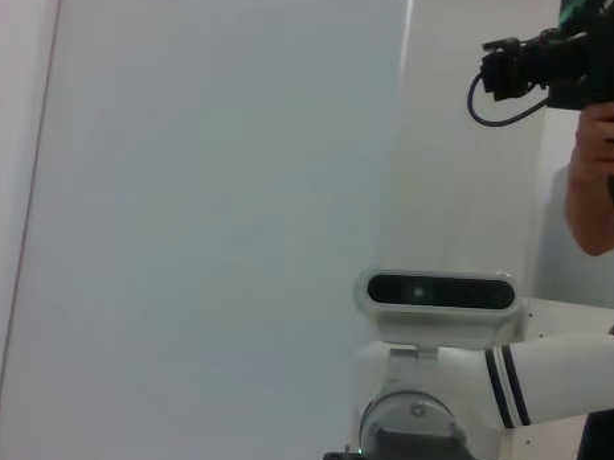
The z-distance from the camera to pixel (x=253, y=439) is 83 cm.
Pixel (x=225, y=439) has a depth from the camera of 83 cm.
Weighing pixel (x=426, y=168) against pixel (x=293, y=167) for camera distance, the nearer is pixel (x=293, y=167).
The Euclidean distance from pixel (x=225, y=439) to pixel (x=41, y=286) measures 27 cm.
